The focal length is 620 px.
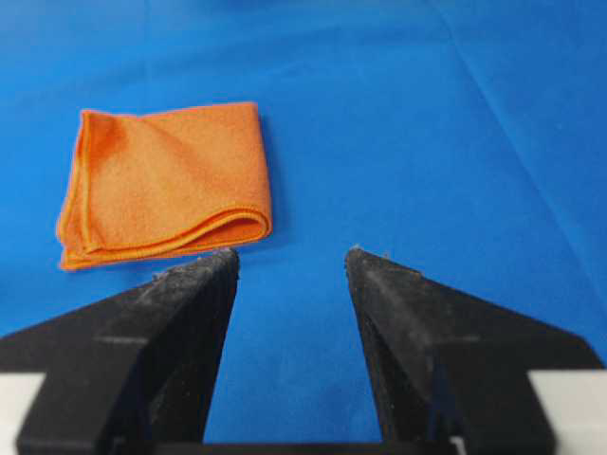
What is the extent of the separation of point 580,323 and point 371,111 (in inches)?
9.51

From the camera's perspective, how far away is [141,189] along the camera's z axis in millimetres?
444

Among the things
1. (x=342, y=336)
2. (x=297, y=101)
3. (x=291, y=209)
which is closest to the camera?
(x=342, y=336)

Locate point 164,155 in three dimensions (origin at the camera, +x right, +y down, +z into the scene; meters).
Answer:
(-0.101, -0.060, 0.462)

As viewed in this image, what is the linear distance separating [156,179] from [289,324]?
0.153m

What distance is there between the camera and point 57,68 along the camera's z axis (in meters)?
0.610

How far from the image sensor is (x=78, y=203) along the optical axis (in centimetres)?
43.6

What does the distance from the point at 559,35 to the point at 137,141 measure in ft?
1.271

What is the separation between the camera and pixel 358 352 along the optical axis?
36.1 centimetres

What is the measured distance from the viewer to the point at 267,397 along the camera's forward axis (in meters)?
0.347

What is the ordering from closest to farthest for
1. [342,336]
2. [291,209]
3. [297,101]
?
[342,336]
[291,209]
[297,101]

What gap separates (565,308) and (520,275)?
1.31 inches

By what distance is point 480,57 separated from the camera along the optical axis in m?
0.550

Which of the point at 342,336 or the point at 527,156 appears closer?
the point at 342,336

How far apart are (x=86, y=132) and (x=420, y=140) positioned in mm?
258

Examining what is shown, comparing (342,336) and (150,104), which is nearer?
(342,336)

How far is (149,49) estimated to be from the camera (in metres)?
0.617

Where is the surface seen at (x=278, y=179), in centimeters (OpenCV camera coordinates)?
(-1.6, -4.3, 46.6)

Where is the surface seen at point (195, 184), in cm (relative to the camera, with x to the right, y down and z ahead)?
(-7.3, -3.7, 43.6)

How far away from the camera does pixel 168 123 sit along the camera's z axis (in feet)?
1.624

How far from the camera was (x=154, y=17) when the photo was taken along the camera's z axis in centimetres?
66.1

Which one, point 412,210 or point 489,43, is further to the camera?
point 489,43

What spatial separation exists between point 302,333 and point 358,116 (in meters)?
0.214
